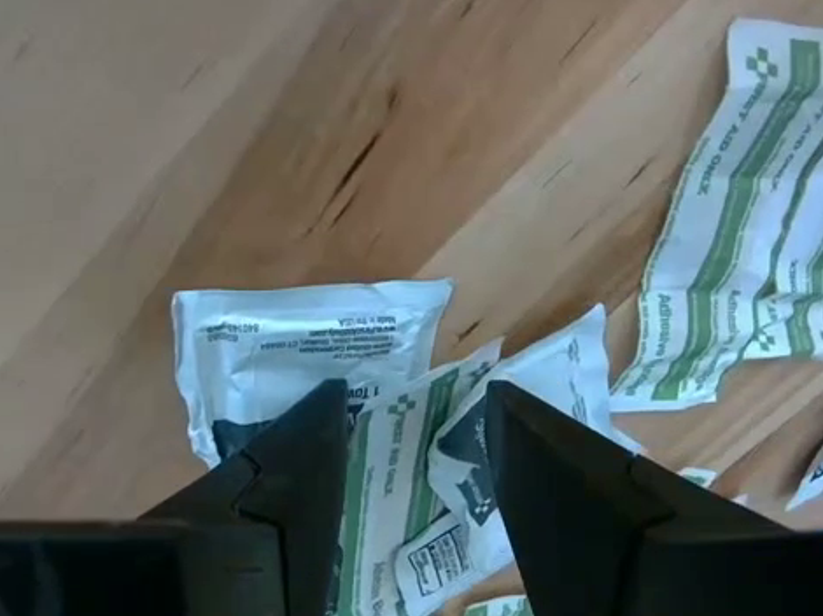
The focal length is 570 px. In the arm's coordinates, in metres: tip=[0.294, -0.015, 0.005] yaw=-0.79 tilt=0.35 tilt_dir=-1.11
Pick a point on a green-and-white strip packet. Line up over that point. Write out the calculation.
Green-and-white strip packet: at (802, 67)
Where the gripper would land: (409, 402)
Offset right in the image ≈ 0.075 m
Offset up in the image ≈ 0.062 m
Image right, in the arm's axes = (cos(yaw), sin(yaw)) = (cos(-0.79), sin(-0.79)) = (0.704, -0.710)
Image up, in the arm's axes = (-sin(yaw), cos(yaw)) = (0.710, 0.704)
Move = offset right × image right + offset up × image up = 0.075 × (0.704, -0.710) + 0.062 × (0.710, 0.704) = (0.097, -0.010) m
New position = tip + move = (0.294, -0.015) + (0.097, -0.010) = (0.391, -0.025) m
Distance to move = √(0.097² + (-0.010)²) = 0.098 m
Lined up before moving (within 0.02 m)? 0.098 ≥ 0.02, so no
